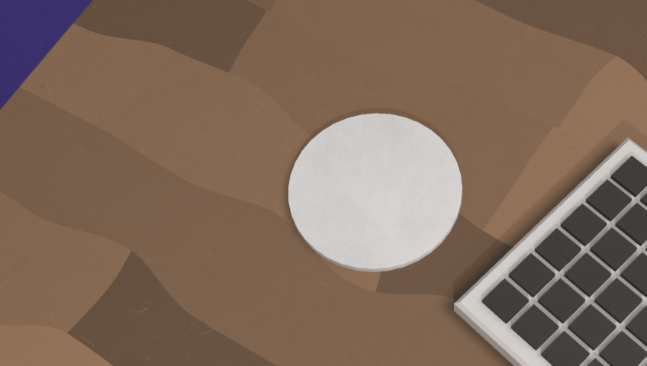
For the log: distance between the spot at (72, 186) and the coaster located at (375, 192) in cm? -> about 16.9 centimeters
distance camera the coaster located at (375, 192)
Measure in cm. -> about 56.3 centimeters
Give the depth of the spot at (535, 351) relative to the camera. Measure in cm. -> about 50.4 centimeters
